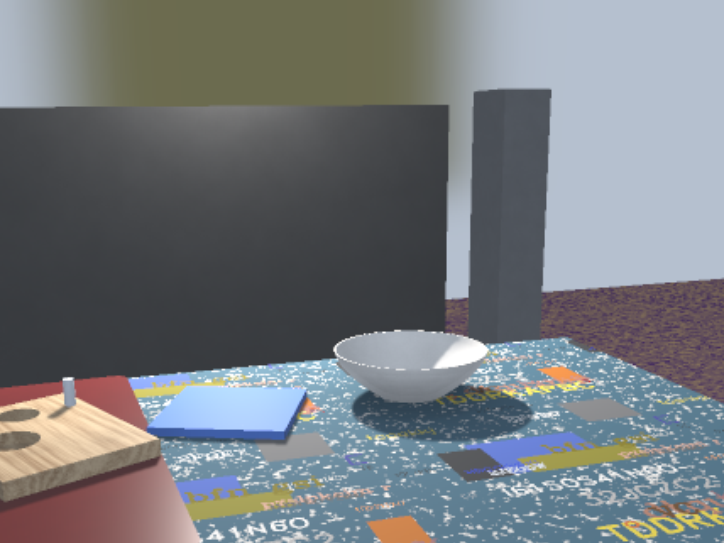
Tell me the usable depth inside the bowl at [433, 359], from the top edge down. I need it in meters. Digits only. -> 0.031
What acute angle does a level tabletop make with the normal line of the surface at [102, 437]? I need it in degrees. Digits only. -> 90
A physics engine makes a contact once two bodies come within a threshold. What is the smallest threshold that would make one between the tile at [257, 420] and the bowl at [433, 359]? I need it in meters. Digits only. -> 0.035
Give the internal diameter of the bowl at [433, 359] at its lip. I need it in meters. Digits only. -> 0.127
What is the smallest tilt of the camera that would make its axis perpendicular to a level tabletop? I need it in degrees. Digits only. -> 80
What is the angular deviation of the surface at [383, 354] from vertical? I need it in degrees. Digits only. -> 43
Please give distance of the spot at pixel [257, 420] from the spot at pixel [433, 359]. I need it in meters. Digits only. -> 0.195
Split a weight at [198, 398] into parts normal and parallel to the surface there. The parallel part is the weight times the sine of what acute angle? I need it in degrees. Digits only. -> 0
